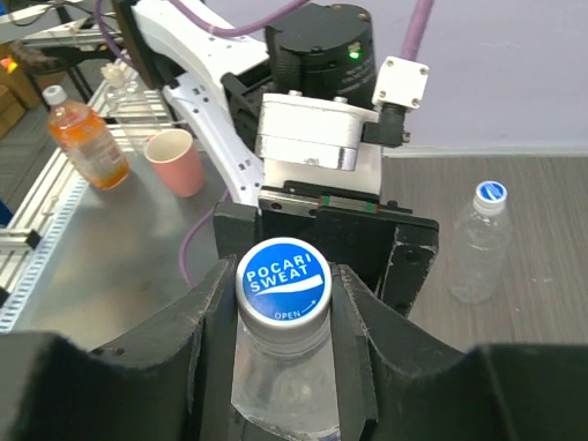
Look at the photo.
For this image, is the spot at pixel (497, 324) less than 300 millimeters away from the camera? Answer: no
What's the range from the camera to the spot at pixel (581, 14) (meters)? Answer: about 0.636 meters
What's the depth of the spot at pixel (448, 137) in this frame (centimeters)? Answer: about 85.1 centimeters
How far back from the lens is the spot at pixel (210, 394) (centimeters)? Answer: about 9.3 centimeters
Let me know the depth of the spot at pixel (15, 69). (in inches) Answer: about 92.9 inches
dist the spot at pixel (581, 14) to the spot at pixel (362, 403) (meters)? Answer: about 0.755 meters
